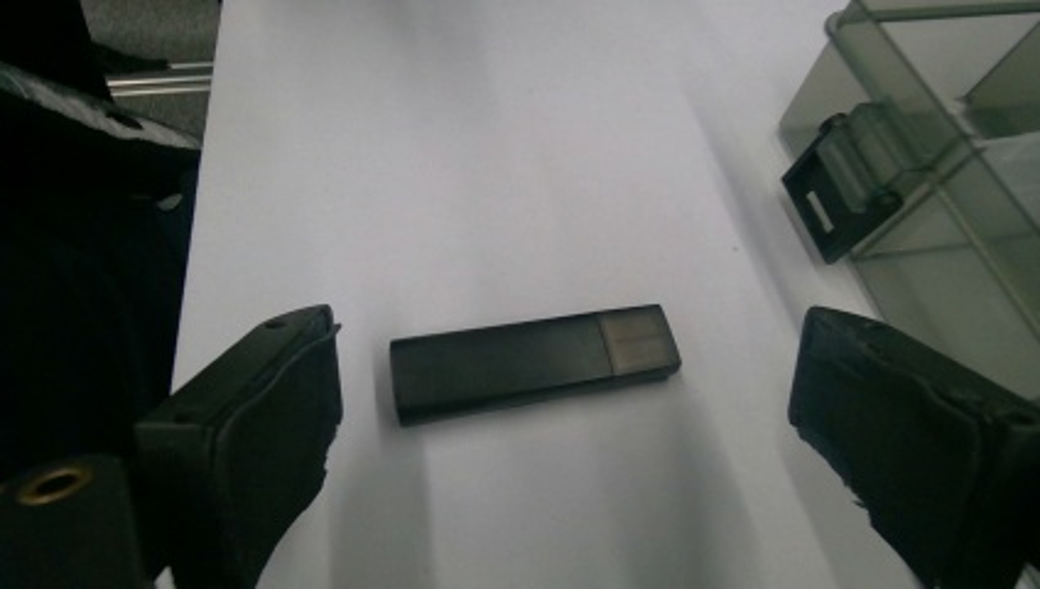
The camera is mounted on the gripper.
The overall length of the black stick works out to 6 cm.
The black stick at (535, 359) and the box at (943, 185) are 9 cm apart.
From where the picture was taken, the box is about 11 cm away.
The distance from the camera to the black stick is 11 cm.
